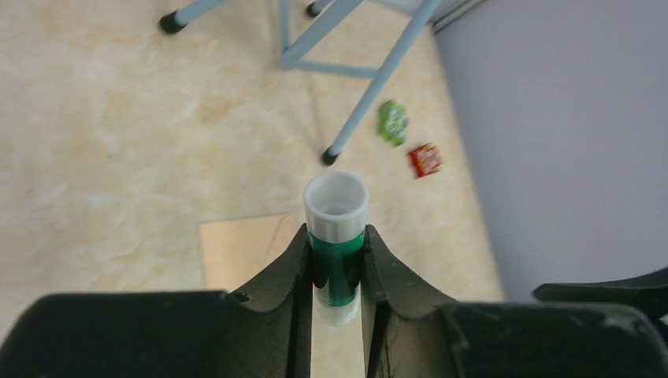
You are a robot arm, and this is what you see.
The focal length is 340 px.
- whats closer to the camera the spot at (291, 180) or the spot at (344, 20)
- the spot at (291, 180)
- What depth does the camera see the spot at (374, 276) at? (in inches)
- 3.9 in
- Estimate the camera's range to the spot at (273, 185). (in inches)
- 16.2 in
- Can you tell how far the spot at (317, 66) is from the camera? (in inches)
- 15.5 in
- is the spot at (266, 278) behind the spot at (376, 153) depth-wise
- no
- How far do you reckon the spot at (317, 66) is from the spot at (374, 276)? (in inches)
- 13.5 in
